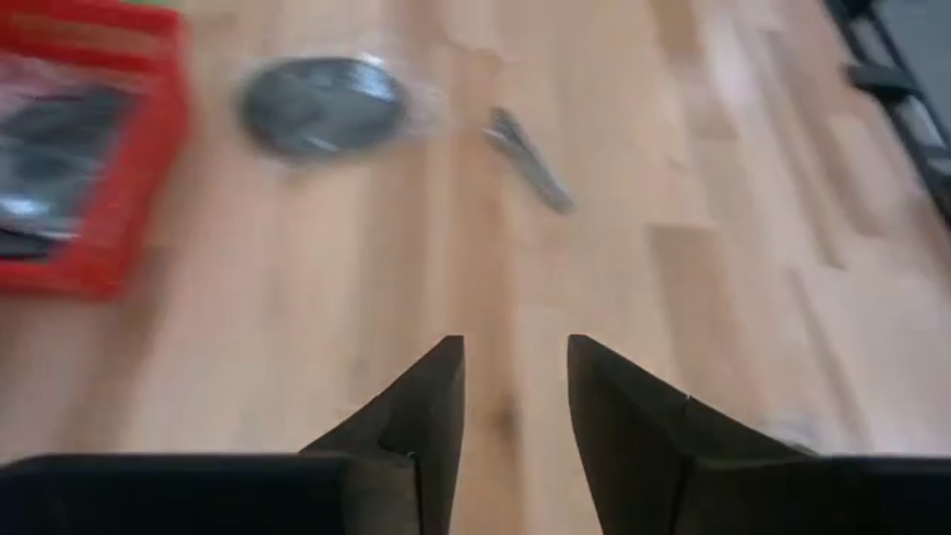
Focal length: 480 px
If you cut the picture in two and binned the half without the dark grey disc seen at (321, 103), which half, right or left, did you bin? right
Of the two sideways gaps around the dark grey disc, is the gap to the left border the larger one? no
